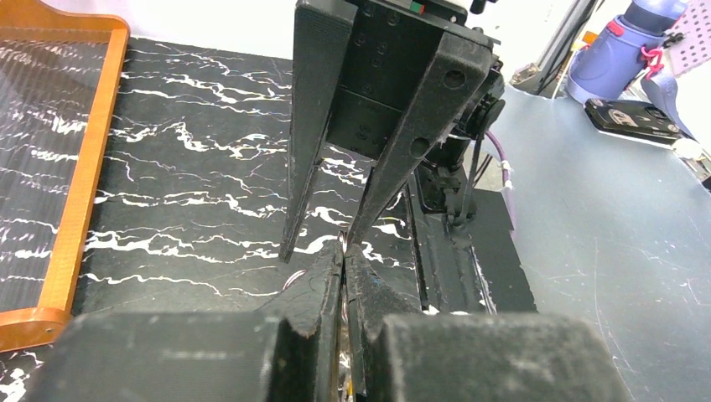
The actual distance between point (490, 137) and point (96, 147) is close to 0.492 metres.
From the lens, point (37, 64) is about 0.496 metres away.
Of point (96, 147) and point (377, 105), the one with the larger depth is point (96, 147).
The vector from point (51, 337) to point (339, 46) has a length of 0.306 metres.
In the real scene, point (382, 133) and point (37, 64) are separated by 0.564 metres, point to point.
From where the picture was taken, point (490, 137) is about 0.516 metres away.
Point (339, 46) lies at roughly 0.137 metres from the camera.
